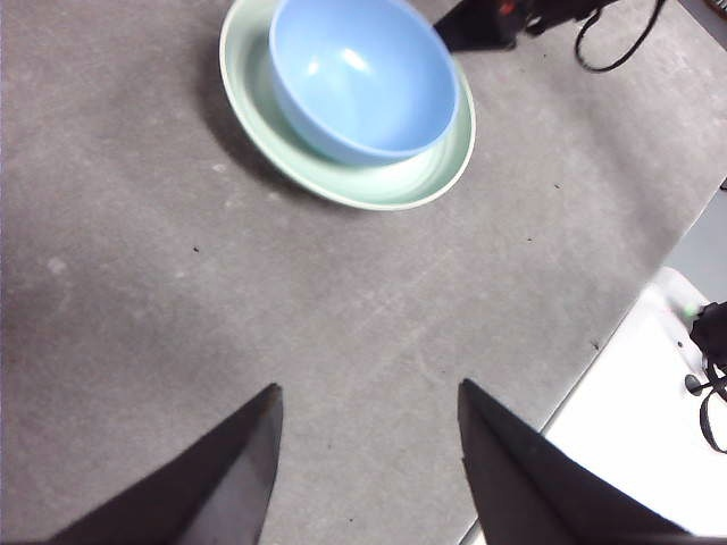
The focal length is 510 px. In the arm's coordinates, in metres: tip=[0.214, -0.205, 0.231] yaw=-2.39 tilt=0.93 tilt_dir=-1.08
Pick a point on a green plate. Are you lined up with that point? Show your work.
Green plate: at (369, 187)
Going straight down, the gripper lands at: (257, 503)
Error right in the image ≈ 0.064 m
Error up in the image ≈ 0.237 m
Image right, in the arm's axes = (cos(yaw), sin(yaw)) = (cos(-2.39), sin(-2.39)) = (-0.731, -0.683)
Image up, in the arm's axes = (-sin(yaw), cos(yaw)) = (0.683, -0.731)
Move = error right · image right + error up · image up = 0.064 · (-0.731, -0.683) + 0.237 · (0.683, -0.731) = (0.115, -0.217) m
New position = tip + move = (0.214, -0.205) + (0.115, -0.217) = (0.329, -0.422) m
Length of the move = √(0.115² + (-0.217)²) = 0.246 m
Lined up (within 0.02 m)? 0.246 ≥ 0.02, so no
